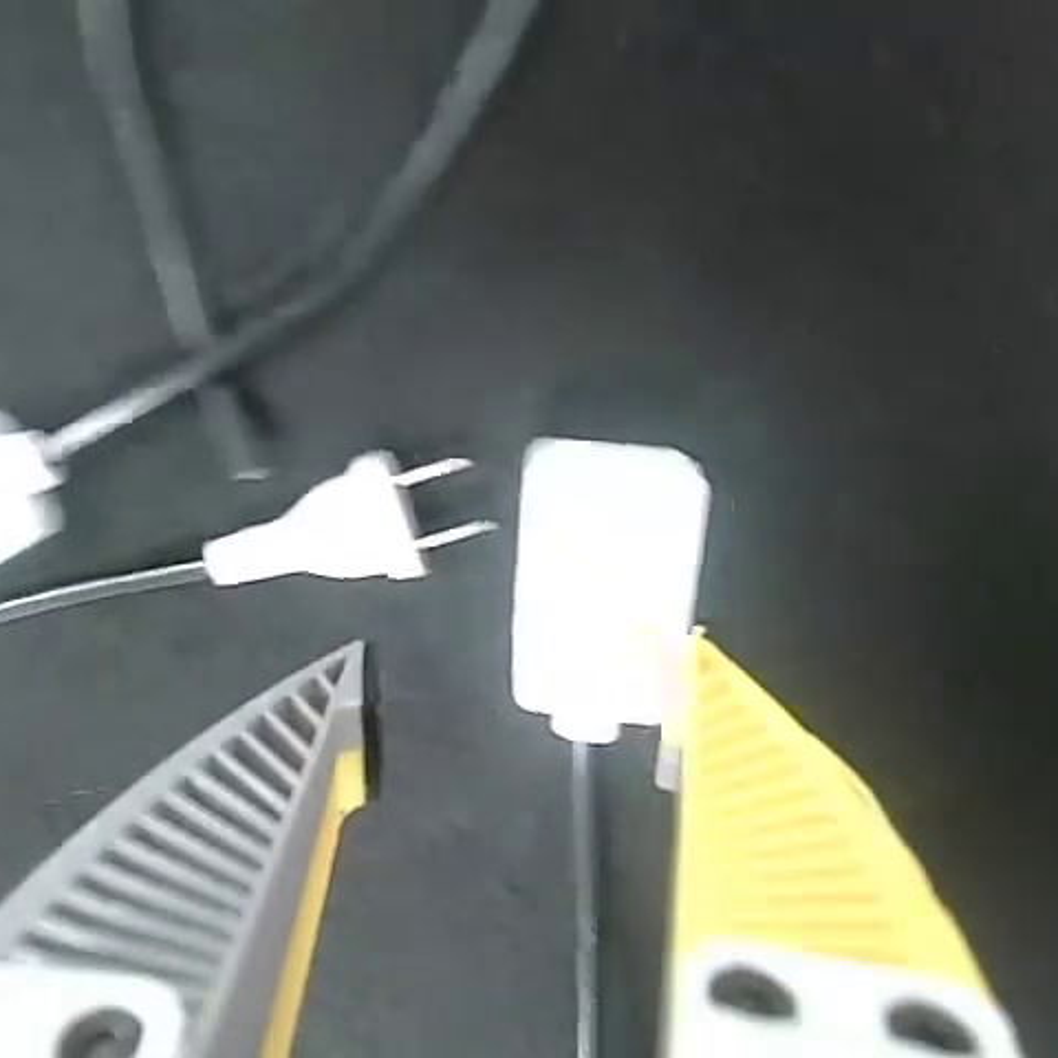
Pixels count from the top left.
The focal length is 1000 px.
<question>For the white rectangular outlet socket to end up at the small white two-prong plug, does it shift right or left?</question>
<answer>left</answer>
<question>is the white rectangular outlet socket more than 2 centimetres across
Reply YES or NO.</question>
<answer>YES</answer>
